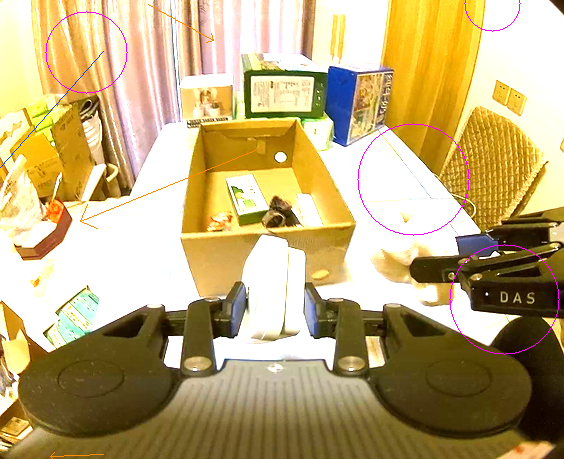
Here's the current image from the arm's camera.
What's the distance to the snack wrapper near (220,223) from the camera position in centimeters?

I'd estimate 44.9cm.

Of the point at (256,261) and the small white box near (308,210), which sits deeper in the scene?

My answer is the small white box near (308,210).

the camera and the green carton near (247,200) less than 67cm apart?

yes

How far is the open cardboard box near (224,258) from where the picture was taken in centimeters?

The camera is 31.5cm from the open cardboard box near (224,258).

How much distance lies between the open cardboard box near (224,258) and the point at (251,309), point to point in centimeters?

18.8cm

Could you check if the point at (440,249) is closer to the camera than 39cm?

yes

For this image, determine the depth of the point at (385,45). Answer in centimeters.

Estimated at 69.3cm.

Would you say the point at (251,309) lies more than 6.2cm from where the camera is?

yes

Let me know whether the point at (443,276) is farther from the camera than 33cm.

no

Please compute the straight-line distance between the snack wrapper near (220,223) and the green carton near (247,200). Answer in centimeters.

Around 7.1cm, point to point.

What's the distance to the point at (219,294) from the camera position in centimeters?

About 36.7cm.

